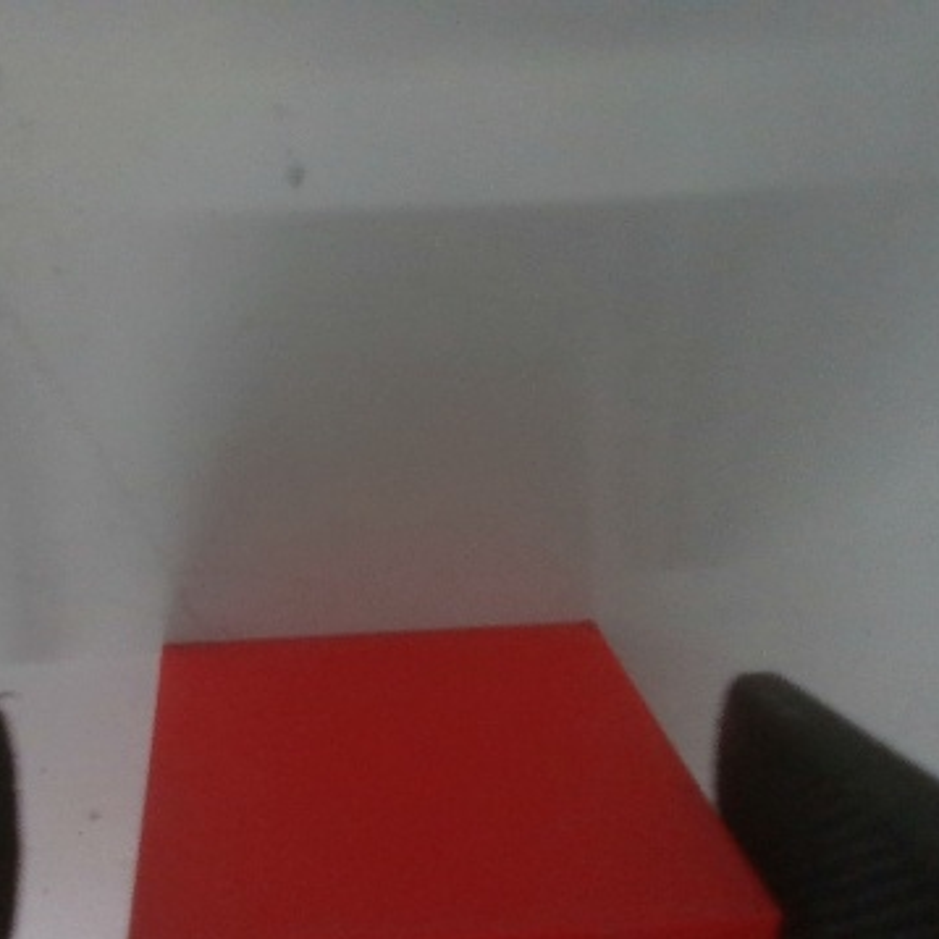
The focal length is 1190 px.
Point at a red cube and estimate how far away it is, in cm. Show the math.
Position in the image: (436, 790)
Endpoints: (148, 782), (693, 782)
Span in the image = 693 - 148 = 545 px
Actual span ≈ 5.3 cm
Depth = focal length * actual span / span in the image = 1190 * 5.3 / 545 = 11.6 cm
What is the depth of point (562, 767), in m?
0.12
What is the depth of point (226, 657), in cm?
13.7
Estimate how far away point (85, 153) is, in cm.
12.1
